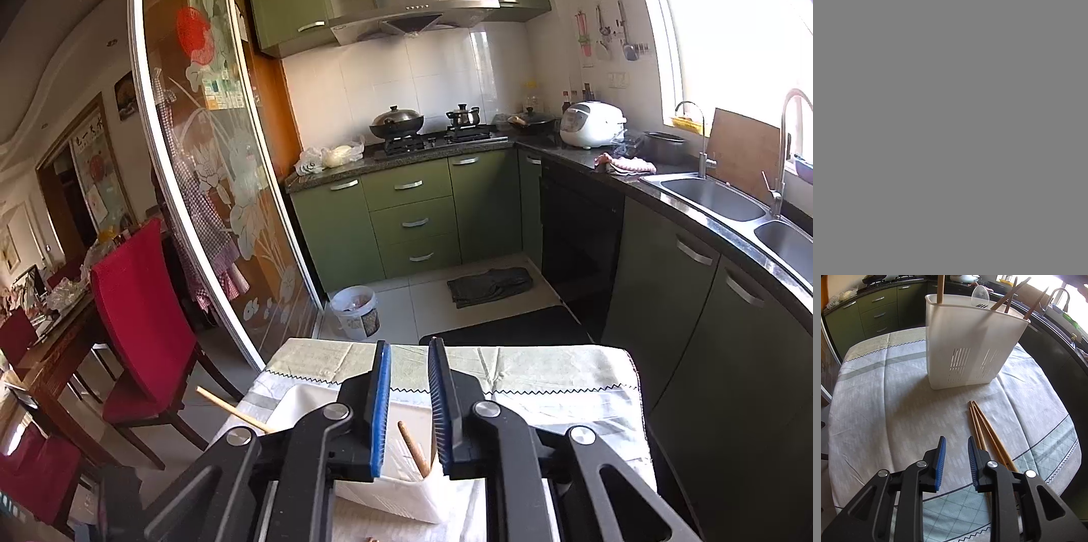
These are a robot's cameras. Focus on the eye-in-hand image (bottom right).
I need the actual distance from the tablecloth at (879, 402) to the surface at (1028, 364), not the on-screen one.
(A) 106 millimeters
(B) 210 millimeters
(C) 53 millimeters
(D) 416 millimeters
(D) 416 millimeters
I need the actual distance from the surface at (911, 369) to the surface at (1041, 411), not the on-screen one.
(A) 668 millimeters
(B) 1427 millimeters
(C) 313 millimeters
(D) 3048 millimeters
(C) 313 millimeters
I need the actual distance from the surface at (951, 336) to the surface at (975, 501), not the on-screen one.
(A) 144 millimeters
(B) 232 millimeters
(B) 232 millimeters
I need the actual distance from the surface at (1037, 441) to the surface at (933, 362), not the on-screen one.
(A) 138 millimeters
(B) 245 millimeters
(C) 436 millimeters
(B) 245 millimeters
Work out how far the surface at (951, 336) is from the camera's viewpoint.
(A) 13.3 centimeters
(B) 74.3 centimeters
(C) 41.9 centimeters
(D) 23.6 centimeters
(A) 13.3 centimeters
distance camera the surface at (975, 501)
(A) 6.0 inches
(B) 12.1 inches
(A) 6.0 inches
